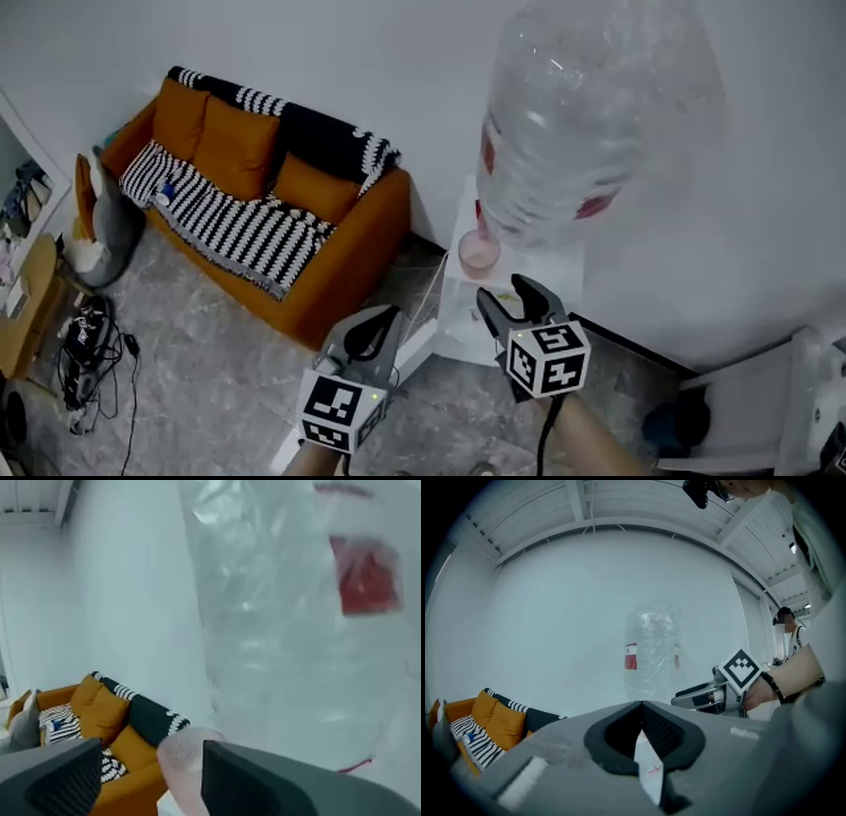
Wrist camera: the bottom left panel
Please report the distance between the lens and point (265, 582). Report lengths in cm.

16.4 cm

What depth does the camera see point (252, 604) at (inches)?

7.0 in

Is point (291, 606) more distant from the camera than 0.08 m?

Yes

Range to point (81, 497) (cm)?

143.7 cm

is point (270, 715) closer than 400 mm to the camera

Yes

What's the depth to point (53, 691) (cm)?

155.8 cm

